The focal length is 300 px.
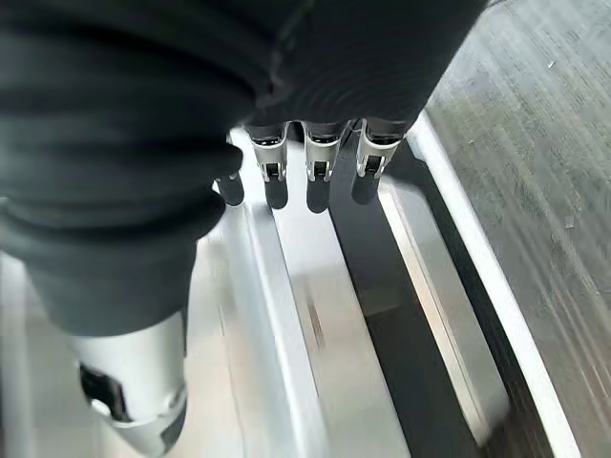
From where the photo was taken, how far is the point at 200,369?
149mm

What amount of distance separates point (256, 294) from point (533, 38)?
618 millimetres

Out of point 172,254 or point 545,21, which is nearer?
point 172,254

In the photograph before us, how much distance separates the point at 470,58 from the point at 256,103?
2.140 ft

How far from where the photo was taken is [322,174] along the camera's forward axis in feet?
0.46

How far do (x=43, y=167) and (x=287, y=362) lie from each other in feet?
0.37

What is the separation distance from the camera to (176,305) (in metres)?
0.07

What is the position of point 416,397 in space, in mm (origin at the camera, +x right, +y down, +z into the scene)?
(87, 105, 208)

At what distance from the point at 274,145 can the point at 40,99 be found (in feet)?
0.30

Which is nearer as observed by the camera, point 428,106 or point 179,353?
point 179,353

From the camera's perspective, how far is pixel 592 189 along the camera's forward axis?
1.377ft

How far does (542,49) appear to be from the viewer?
0.46 m

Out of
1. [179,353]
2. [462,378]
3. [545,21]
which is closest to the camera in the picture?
[179,353]

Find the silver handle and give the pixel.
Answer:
(287, 363)

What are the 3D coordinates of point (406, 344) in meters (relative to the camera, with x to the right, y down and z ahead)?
(0.085, 0.073, 0.220)

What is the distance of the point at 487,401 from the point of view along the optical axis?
0.25m

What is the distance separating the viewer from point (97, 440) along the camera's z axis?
12.4cm

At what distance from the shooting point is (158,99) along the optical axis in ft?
0.15
